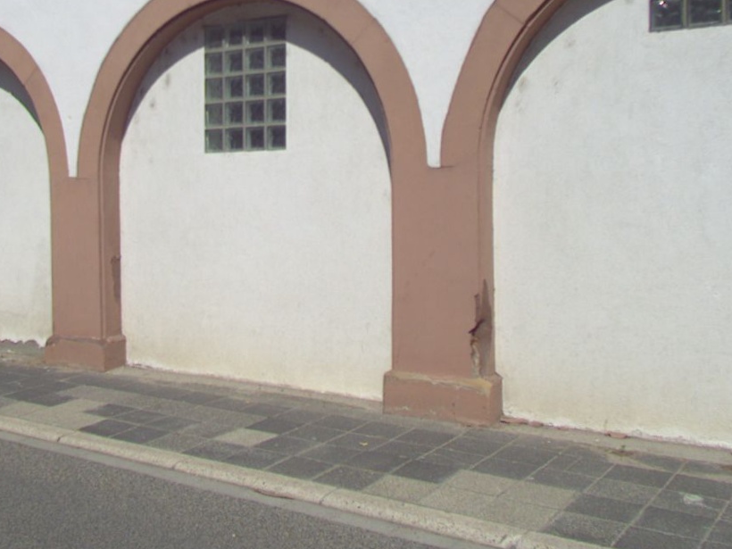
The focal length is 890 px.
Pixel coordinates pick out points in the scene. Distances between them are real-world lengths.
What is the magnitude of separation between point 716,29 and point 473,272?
1.99 meters

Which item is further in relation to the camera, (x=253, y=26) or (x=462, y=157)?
(x=253, y=26)

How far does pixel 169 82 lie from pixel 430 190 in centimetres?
257

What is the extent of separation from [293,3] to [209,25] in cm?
80

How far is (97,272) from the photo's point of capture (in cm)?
743

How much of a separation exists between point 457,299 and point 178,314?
2.52 meters

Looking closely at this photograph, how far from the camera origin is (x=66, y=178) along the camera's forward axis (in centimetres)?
753

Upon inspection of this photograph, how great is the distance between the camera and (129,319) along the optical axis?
7.58 meters

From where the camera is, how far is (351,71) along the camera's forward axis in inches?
254

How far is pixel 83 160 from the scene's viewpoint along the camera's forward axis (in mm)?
7426

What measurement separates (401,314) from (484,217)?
98 cm

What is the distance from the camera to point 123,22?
7.10 m

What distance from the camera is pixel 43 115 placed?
7600mm

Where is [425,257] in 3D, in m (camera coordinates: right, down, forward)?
(0.38, -0.11, 6.09)

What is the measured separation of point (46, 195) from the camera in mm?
7955

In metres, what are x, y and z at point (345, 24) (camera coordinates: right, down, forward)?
(-0.14, -1.72, 6.22)

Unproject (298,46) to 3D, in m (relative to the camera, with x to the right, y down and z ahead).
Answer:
(-0.51, -1.68, 6.64)

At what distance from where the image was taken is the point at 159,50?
7.17m

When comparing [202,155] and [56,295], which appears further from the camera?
[56,295]

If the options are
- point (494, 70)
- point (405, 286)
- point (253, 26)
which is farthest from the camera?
point (253, 26)

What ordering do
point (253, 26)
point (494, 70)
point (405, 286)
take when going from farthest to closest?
point (253, 26) > point (405, 286) > point (494, 70)

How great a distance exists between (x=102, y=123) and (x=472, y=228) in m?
3.36

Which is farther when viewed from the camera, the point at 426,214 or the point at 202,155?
the point at 202,155
